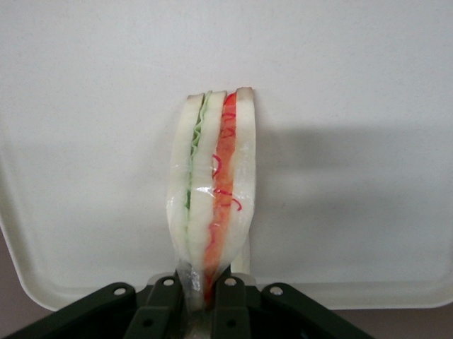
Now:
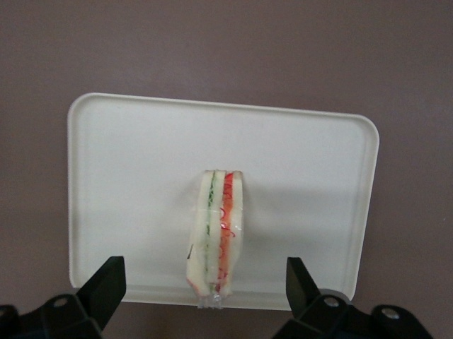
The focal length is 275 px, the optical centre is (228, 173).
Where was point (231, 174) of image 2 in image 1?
[234, 95]
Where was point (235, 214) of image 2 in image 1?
[241, 163]
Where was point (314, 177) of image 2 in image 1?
[392, 82]
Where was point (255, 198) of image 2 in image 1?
[281, 134]
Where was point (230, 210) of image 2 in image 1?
[230, 157]
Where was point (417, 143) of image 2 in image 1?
out of view
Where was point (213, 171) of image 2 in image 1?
[202, 95]
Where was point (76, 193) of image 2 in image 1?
out of view
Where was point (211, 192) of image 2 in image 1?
[198, 130]
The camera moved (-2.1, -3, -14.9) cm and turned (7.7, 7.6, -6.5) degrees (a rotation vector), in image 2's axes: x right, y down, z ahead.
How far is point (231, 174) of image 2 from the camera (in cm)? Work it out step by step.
Match in image 1: (234, 95)
Lens distortion: small
With the camera's turn undone = (234, 95) rotated by (-7.7, -7.6, 6.5) degrees = (204, 133)
Shift in y = 133 − 174 = -41 px
Pixels from centre = 133 − 173 = -40 px
Depth = (focal length × move down − pixels from centre × move ahead) / shift = (275 × (-3) − (-40) × (-14.9)) / (-41) = (-825 − 596) / (-41) = -1421 / (-41) = 34.7 cm
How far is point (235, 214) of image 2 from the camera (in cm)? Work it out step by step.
Match in image 1: (241, 163)
Lens distortion: small
With the camera's turn undone = (241, 163) rotated by (-7.7, -7.6, 6.5) degrees = (203, 200)
Shift in x = 203 − 235 = -32 px
Pixels from centre = 203 − 228 = -25 px
Depth = (focal length × move right − pixels from centre × move ahead) / shift = (275 × (-2.1) − (-25) × (-14.9)) / (-32) = (-577.5 − 372.5) / (-32) = -950 / (-32) = 29.7 cm
